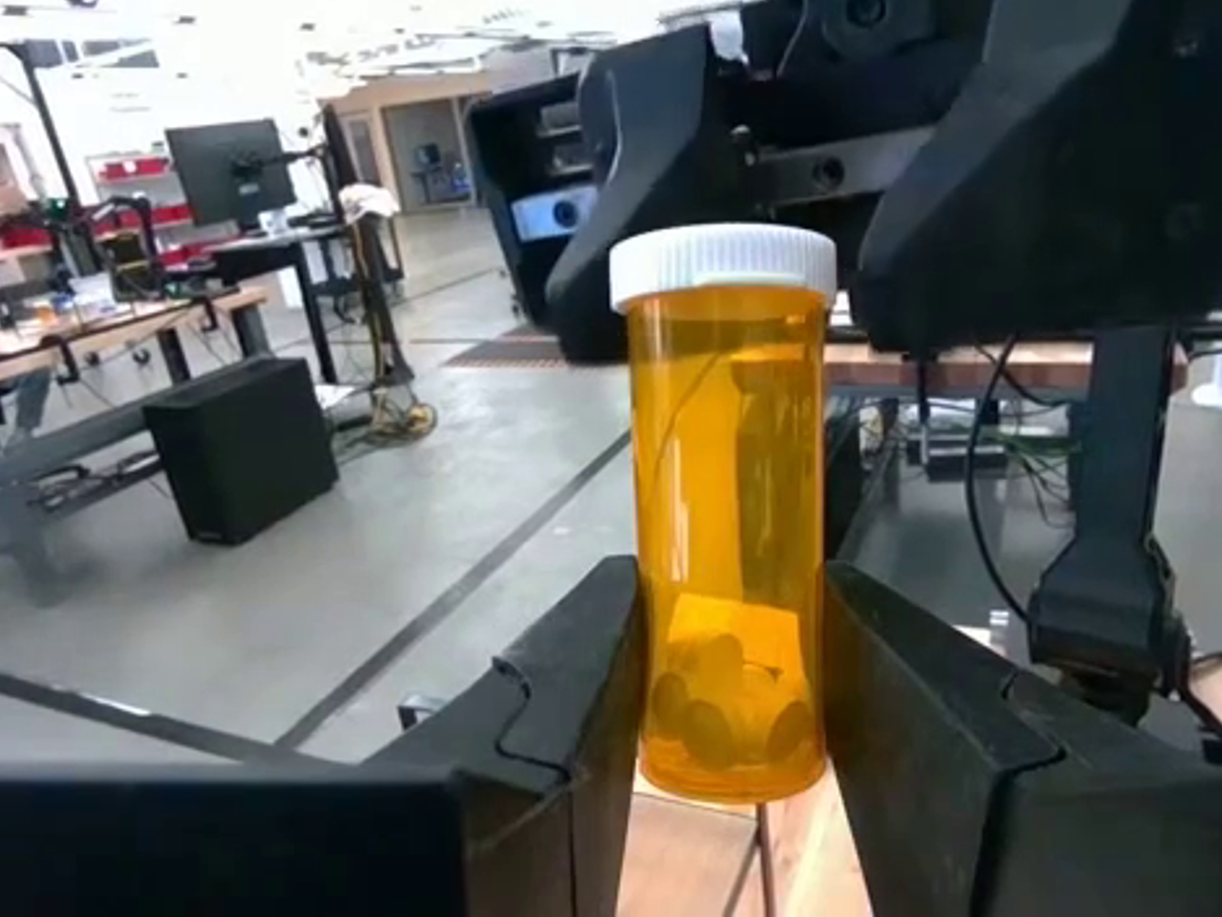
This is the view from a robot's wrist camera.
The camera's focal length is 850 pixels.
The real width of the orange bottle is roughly 2.1 centimetres.
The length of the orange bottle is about 6.3 centimetres.
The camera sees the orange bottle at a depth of 9.3 centimetres.
